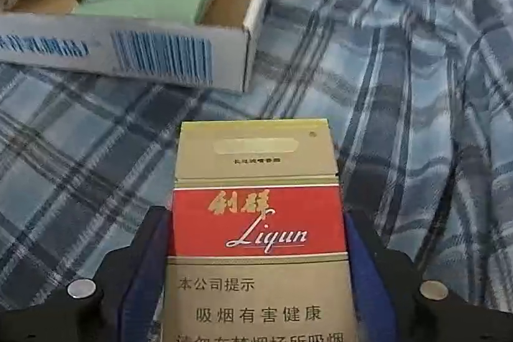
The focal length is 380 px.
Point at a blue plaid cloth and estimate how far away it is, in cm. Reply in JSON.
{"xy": [435, 65], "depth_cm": 20.4}
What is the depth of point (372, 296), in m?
0.084
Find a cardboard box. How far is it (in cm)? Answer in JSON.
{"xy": [259, 276], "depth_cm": 10.2}
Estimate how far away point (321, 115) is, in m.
0.184
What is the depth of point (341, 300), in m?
0.096
